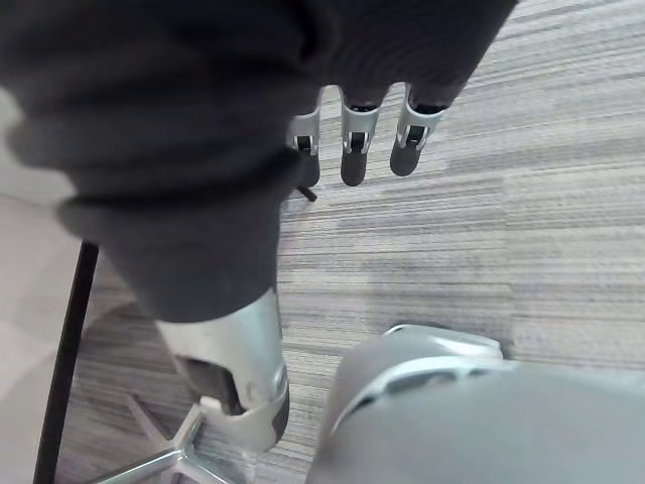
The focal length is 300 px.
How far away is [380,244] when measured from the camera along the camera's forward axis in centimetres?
65.2

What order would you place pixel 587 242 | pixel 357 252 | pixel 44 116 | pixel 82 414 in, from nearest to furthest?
pixel 44 116 < pixel 587 242 < pixel 357 252 < pixel 82 414

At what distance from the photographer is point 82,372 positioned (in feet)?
3.049

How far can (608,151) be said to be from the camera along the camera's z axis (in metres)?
0.524

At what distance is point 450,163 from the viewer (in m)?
0.636

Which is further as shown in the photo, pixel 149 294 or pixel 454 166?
pixel 454 166

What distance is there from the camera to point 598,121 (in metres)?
0.542

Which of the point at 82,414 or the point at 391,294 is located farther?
the point at 82,414

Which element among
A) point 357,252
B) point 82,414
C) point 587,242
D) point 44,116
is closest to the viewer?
point 44,116

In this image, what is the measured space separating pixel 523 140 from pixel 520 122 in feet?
0.137

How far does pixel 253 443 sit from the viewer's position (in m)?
0.078

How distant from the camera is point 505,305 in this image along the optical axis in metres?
0.525

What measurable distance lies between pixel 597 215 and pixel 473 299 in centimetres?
24.4

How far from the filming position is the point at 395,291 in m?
0.611

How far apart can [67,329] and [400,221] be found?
0.970 metres

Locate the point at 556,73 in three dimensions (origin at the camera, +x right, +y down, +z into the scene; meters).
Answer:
(0.480, -0.360, 0.596)

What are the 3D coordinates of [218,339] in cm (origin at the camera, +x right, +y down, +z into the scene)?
(-1.8, 1.6, 5.5)

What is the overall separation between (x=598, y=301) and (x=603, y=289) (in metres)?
0.021

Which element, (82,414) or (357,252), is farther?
(82,414)

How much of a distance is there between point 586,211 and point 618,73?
28.8cm

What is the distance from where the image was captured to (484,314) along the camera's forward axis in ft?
1.754

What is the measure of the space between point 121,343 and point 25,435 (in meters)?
0.303

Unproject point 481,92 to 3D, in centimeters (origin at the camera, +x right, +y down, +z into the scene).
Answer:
(35.6, -34.7, 65.0)
